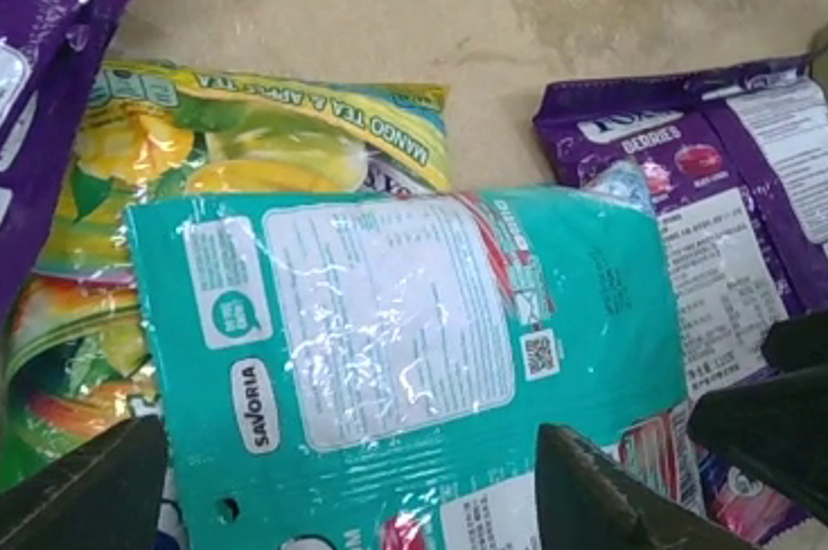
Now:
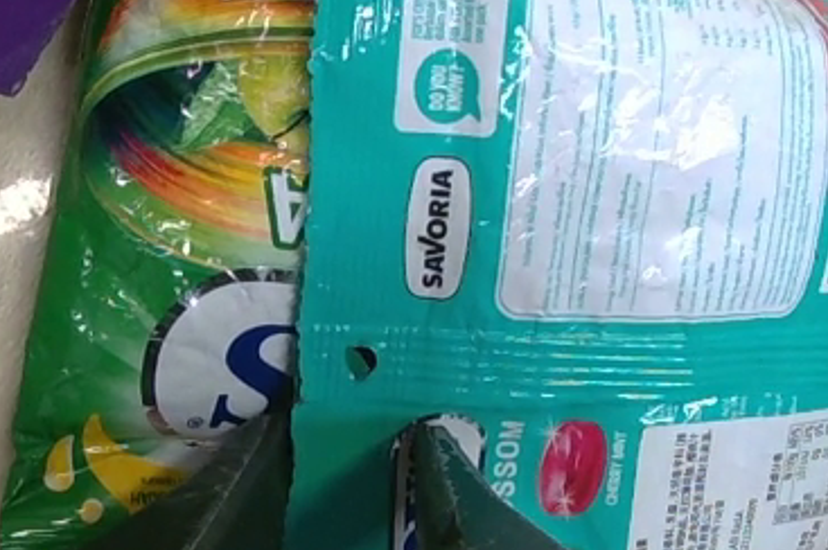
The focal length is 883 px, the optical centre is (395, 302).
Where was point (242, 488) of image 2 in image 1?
on the gripper
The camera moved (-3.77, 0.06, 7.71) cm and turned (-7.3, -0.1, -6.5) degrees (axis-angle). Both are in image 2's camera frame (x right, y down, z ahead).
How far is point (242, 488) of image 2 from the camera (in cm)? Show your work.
In image 1: it moves with the camera, so can't triangulate
Depth by eye ≈ 11.2 cm
